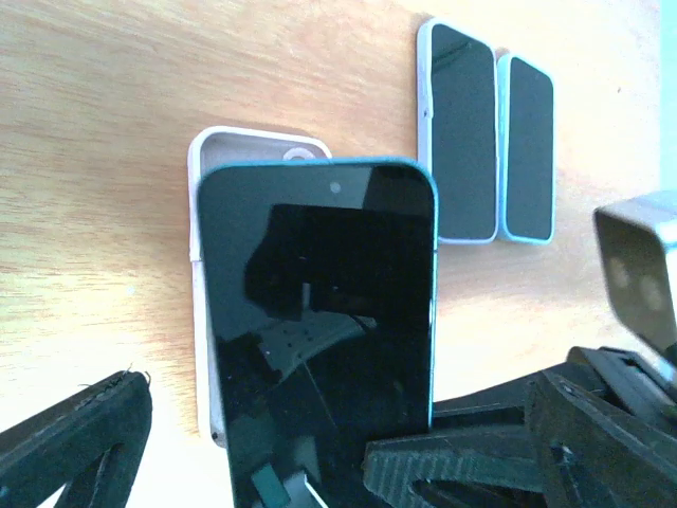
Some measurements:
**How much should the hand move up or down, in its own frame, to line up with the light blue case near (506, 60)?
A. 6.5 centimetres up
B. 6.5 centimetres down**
A

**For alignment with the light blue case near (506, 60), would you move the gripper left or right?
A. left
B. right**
B

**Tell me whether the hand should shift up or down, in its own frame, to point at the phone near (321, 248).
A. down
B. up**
B

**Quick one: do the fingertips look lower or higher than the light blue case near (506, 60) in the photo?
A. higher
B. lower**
B

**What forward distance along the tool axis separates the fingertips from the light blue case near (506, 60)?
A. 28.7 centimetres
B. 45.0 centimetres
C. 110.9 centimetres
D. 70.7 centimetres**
A

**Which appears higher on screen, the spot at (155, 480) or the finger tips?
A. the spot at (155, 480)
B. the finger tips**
B

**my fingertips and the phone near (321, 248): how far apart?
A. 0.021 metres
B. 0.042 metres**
B

